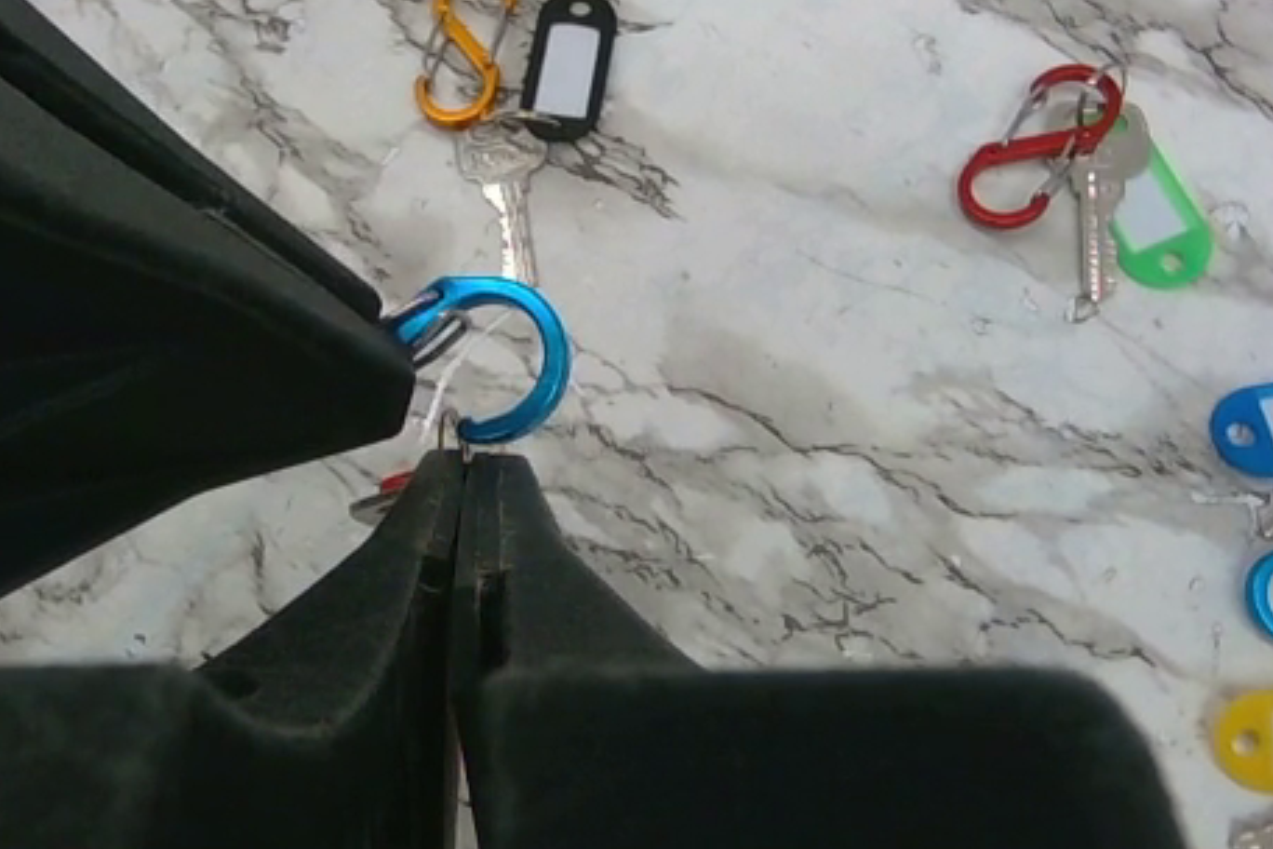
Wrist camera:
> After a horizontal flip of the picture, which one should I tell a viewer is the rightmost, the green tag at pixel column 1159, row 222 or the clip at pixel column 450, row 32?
The clip
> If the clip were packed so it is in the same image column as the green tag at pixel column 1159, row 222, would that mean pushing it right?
Yes
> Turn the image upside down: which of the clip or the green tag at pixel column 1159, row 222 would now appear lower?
The clip
